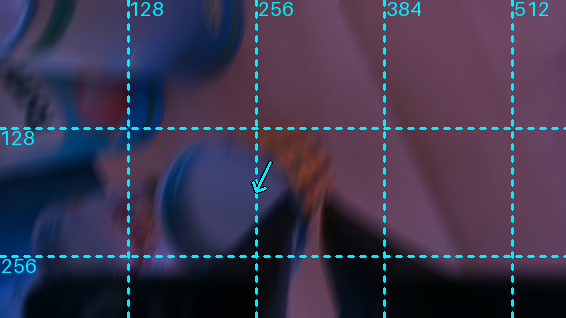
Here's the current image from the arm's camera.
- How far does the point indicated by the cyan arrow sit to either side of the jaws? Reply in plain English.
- Lining my fingers up with the point indicated by the cyan arrow takes a sideways move of 0.8 in left.
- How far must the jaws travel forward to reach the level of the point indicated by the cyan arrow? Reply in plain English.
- The remaining forward travel before the fingers are even with the point indicated by the cyan arrow is 0.3 in.
